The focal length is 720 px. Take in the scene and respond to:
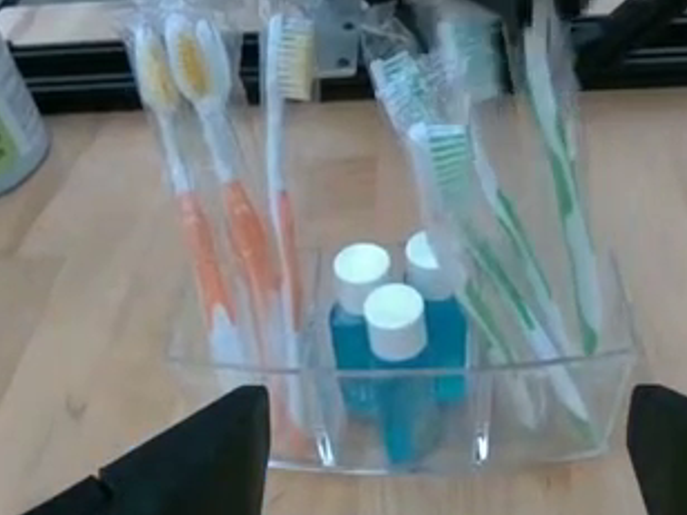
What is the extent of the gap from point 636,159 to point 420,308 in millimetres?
262

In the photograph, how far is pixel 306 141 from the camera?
506 millimetres

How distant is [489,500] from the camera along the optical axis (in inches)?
12.12

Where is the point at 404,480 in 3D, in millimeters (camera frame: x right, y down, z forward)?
(28, 100, 319)

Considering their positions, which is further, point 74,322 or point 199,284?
point 74,322

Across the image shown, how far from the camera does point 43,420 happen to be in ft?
1.200

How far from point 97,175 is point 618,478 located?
0.383 m

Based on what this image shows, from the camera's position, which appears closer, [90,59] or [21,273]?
[21,273]

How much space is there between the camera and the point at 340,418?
1.034 feet

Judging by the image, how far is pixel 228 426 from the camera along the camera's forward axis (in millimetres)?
89

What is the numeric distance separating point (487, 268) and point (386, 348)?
53 mm

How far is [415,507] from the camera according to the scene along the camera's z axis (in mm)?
309

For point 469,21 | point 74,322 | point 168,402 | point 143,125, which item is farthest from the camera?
point 143,125

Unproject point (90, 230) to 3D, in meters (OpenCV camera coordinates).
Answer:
(-0.159, -0.016, 0.464)

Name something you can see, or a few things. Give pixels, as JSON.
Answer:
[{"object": "clear plastic cup", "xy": [398, 400]}]

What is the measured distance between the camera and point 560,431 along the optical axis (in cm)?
30.9

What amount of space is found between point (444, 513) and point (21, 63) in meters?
0.489

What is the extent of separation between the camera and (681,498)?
8.8cm
